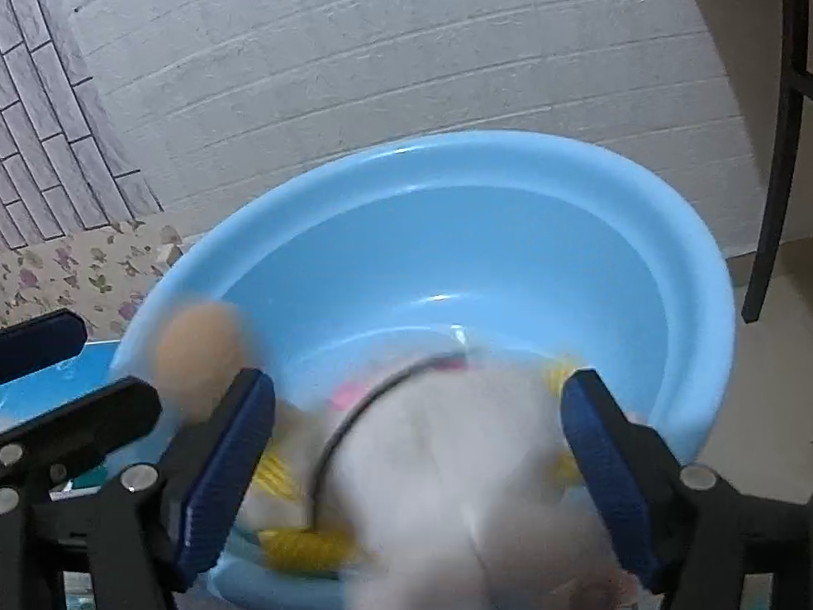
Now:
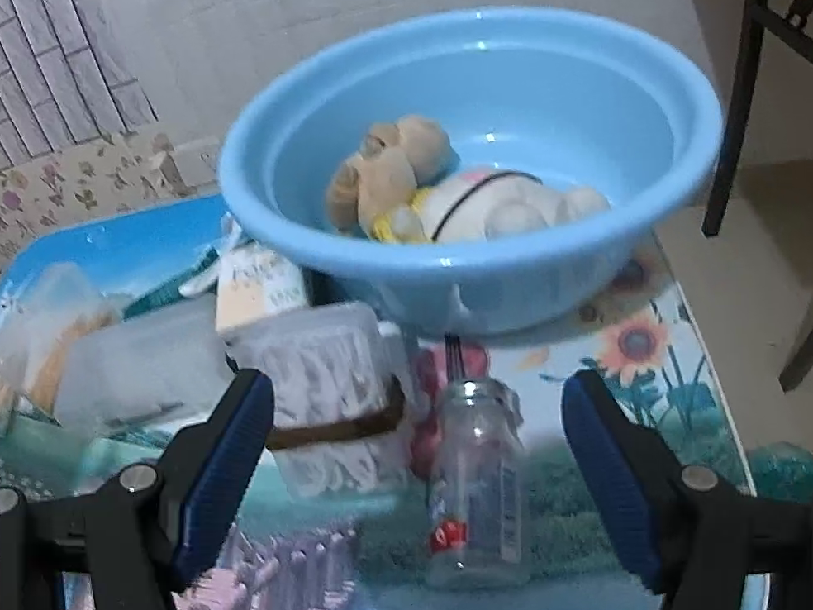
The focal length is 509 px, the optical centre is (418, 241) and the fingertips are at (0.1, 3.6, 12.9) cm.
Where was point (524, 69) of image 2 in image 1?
[499, 213]
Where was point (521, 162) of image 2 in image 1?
[495, 326]
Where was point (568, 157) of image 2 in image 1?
[550, 324]
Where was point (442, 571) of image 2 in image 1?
out of view
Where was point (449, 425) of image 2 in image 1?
out of view
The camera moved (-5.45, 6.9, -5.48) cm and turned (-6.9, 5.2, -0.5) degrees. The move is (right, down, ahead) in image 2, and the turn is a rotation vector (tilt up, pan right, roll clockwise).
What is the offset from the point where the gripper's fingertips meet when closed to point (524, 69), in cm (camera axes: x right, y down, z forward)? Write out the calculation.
In image 1: (499, 213)
Lens distortion: too large to triangulate
Depth by eye ≈ 32.8 cm
Right of the camera ≈ 7.2 cm
Down from the camera ≈ -11.7 cm
Offset = (right, down, depth) - fingertips = (7.2, -11.7, 32.8) - (0.1, 3.6, 12.9) = (7.1, -15.3, 19.9) cm
If I closed now, would that point be between the fingertips? no
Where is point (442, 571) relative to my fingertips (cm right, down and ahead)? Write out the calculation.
In image 1: out of view, so can't triangulate
Depth by eye ≈ 14.3 cm
Right of the camera ≈ 0.8 cm
Down from the camera ≈ 10.9 cm
Offset = (right, down, depth) - fingertips = (0.8, 10.9, 14.3) - (0.1, 3.6, 12.9) = (0.7, 7.3, 1.4) cm
If I closed now, would that point be between the fingertips? no
